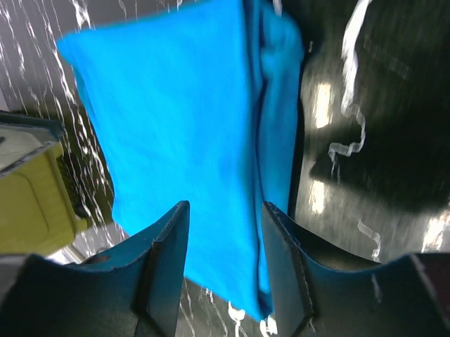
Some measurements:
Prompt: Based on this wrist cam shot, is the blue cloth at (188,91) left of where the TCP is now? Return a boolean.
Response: True

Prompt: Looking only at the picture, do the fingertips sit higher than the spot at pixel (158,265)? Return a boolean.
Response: True

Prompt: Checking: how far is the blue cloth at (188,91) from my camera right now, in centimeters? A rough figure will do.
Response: 16 centimeters

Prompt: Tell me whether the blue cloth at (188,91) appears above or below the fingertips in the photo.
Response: Above

